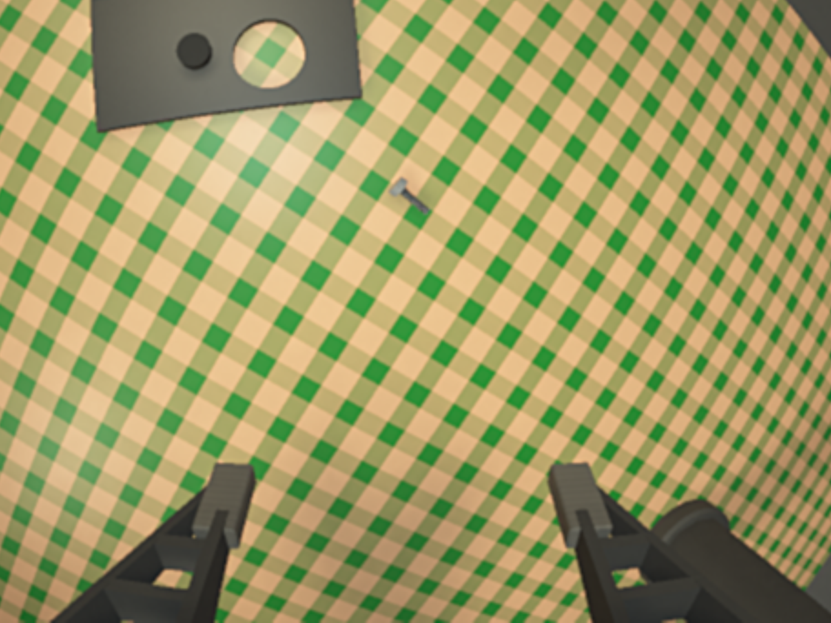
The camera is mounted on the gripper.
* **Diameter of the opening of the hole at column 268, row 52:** 4 centimetres
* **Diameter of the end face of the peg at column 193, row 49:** 2 centimetres
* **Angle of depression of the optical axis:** 72°
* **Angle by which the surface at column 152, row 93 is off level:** 0°
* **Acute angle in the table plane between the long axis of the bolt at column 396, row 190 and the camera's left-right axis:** 40°
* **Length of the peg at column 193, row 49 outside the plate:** 1 centimetre
